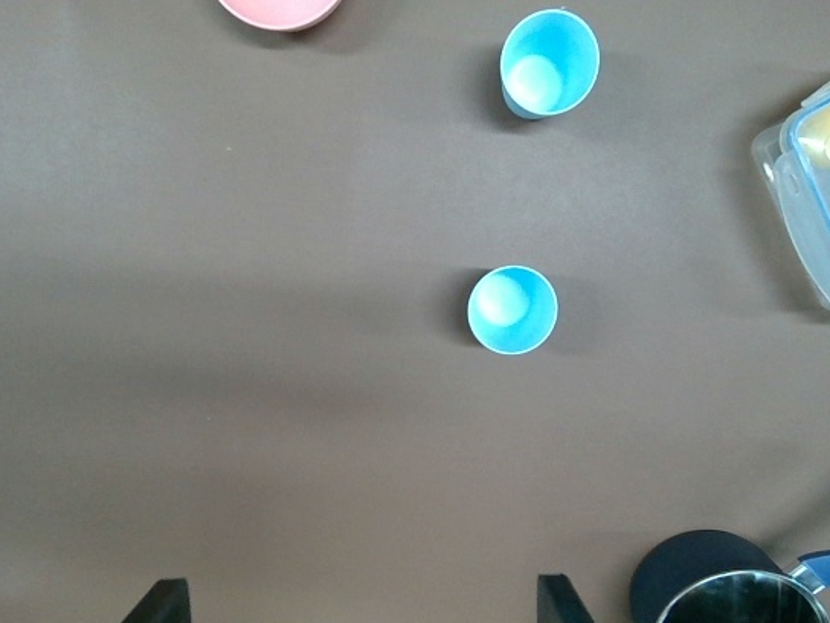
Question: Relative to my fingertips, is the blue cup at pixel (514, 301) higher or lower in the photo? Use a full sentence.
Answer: The blue cup at pixel (514, 301) is higher in the photo.

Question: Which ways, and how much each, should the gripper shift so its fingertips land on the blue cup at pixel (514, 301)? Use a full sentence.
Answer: Measured from the fingertips in the gripper frame, the blue cup at pixel (514, 301) lies 4.7 inches to the right, 3.0 inches up and 16.2 inches forward.

